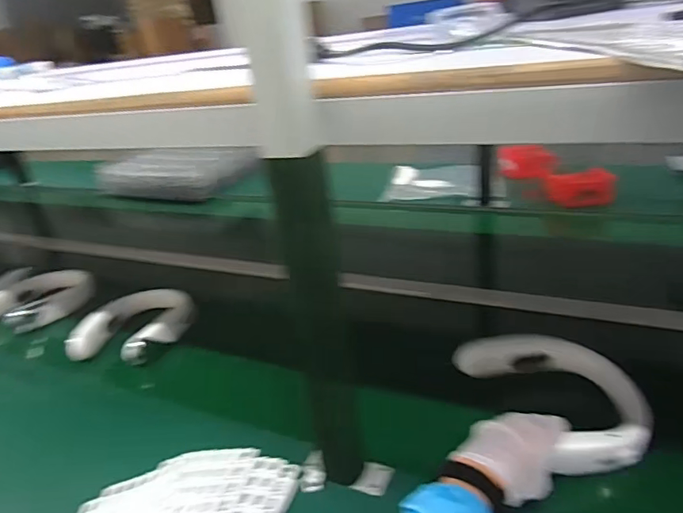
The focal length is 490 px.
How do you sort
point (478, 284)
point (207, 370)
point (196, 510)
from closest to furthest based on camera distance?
point (196, 510) < point (207, 370) < point (478, 284)

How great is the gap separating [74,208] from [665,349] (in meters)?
2.116

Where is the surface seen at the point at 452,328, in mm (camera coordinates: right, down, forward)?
(291, 190, 1298)

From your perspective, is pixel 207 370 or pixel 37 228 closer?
pixel 207 370

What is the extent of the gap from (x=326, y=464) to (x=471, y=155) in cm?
105.7

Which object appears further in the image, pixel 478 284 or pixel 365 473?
pixel 478 284

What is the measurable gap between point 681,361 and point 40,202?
7.421 feet

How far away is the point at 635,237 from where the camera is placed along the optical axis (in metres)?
1.160

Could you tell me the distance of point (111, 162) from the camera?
1.927m

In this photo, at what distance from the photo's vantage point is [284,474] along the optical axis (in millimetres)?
588

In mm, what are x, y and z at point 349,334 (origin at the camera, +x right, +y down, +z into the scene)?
(24, 227, 1438)

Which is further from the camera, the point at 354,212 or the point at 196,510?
the point at 354,212

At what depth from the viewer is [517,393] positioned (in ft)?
2.584

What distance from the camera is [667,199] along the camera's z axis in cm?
146.4

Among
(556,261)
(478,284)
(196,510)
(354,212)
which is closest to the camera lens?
(196,510)

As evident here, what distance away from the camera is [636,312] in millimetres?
1056

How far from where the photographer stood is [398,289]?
1307 mm

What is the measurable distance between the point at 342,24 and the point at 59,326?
4.256ft

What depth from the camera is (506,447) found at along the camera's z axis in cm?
49.1

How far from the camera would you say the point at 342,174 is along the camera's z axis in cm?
158.3

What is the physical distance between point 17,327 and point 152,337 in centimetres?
36.1

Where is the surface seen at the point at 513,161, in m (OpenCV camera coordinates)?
(0.520, -0.287, 1.487)

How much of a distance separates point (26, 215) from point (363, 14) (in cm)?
171.9
